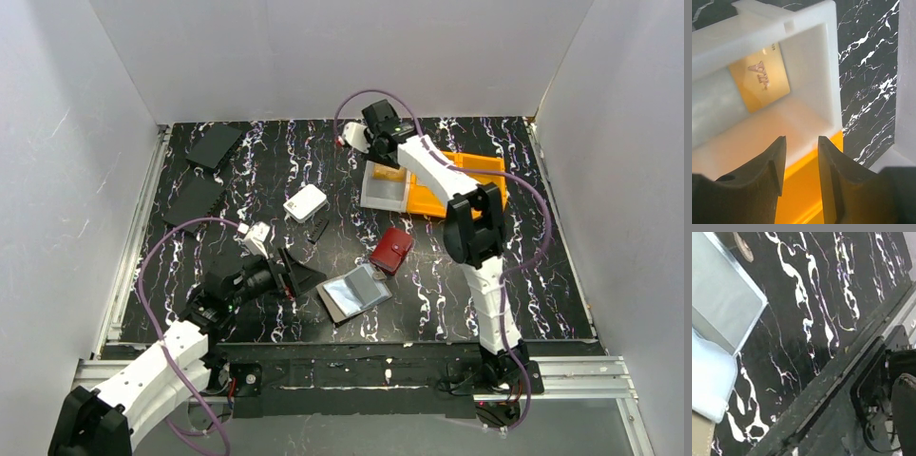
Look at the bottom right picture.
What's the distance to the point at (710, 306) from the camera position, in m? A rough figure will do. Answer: 0.28 meters
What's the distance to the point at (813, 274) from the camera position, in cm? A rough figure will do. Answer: 45 centimeters
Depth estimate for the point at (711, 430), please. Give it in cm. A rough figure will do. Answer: 26 centimeters
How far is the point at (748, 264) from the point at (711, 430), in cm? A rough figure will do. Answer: 15 centimeters
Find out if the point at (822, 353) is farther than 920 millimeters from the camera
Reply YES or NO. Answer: NO
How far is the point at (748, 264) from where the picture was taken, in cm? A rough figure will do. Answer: 36 centimeters
